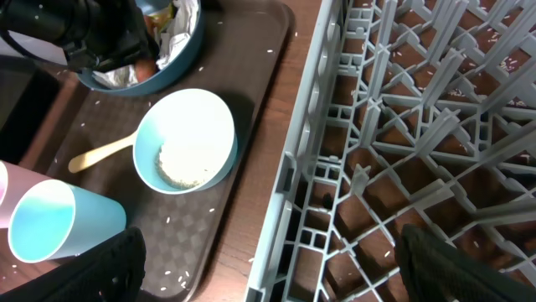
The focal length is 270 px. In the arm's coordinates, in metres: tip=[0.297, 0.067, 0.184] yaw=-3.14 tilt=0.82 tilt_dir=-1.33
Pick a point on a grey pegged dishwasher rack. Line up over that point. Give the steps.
Grey pegged dishwasher rack: at (432, 107)
Spot straight below the gripper: (313, 253)
Gap right in the picture ≈ 0.128 m
Gap up in the picture ≈ 0.137 m
Picture right, in the arm's axes = (cos(yaw), sin(yaw)) = (cos(-3.14), sin(-3.14)) = (-1.000, -0.002)
Picture up, in the arm's axes = (-sin(yaw), cos(yaw)) = (0.002, -1.000)
Move = gap right × picture right + gap up × picture up = 0.128 × (-1.000, -0.002) + 0.137 × (0.002, -1.000) = (-0.128, -0.137) m
Goal = tip + move = (0.297, 0.067) + (-0.128, -0.137) = (0.169, -0.070) m
Distance to move = √((-0.128)² + (-0.137)²) = 0.187 m
Lined up before moving (within 0.02 m)? 0.187 ≥ 0.02, so no
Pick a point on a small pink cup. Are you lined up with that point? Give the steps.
Small pink cup: at (19, 179)
Spot straight below the gripper: (313, 253)
Gap right in the picture ≈ -0.313 m
Gap up in the picture ≈ 0.072 m
Picture right, in the arm's axes = (cos(yaw), sin(yaw)) = (cos(-3.14), sin(-3.14)) = (-1.000, -0.002)
Picture up, in the arm's axes = (-sin(yaw), cos(yaw)) = (0.002, -1.000)
Move = gap right × picture right + gap up × picture up = -0.313 × (-1.000, -0.002) + 0.072 × (0.002, -1.000) = (0.313, -0.071) m
Goal = tip + move = (0.297, 0.067) + (0.313, -0.071) = (0.610, -0.004) m
Distance to move = √(0.313² + (-0.071)²) = 0.321 m
Lined up (within 0.02 m)? 0.321 ≥ 0.02, so no
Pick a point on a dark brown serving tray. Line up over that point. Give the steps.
Dark brown serving tray: at (246, 29)
Spot straight below the gripper: (313, 253)
Gap right in the picture ≈ -0.077 m
Gap up in the picture ≈ 0.291 m
Picture right, in the arm's axes = (cos(yaw), sin(yaw)) = (cos(-3.14), sin(-3.14)) = (-1.000, -0.002)
Picture up, in the arm's axes = (-sin(yaw), cos(yaw)) = (0.002, -1.000)
Move = gap right × picture right + gap up × picture up = -0.077 × (-1.000, -0.002) + 0.291 × (0.002, -1.000) = (0.078, -0.291) m
Goal = tip + move = (0.297, 0.067) + (0.078, -0.291) = (0.375, -0.224) m
Distance to move = √(0.078² + (-0.291)²) = 0.301 m
Lined up before moving (within 0.02 m)? 0.301 ≥ 0.02, so no
